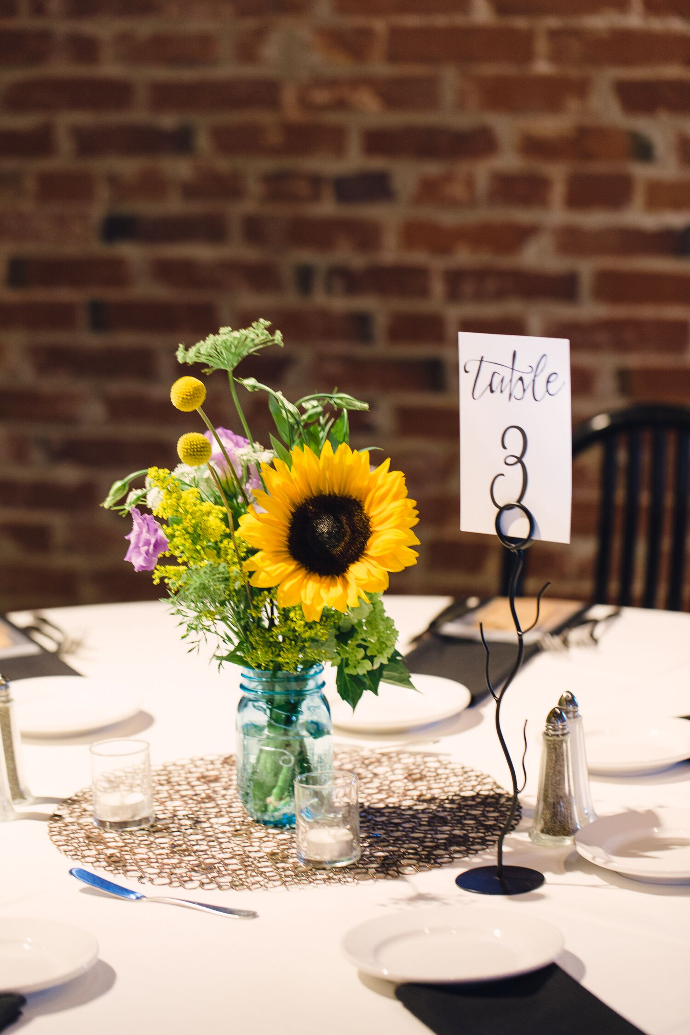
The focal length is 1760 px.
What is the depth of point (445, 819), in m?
1.51
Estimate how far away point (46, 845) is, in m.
1.49
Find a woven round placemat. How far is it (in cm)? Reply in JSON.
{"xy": [265, 857], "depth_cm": 144.5}
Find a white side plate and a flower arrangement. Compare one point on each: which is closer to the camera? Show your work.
White side plate: pixel (452, 945), depth ~ 127.4 cm
Flower arrangement: pixel (276, 531), depth ~ 142.2 cm
Comparison: 127.4 < 142.2
Answer: white side plate
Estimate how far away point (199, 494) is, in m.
1.49
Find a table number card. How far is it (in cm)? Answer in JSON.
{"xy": [515, 433], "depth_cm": 141.7}
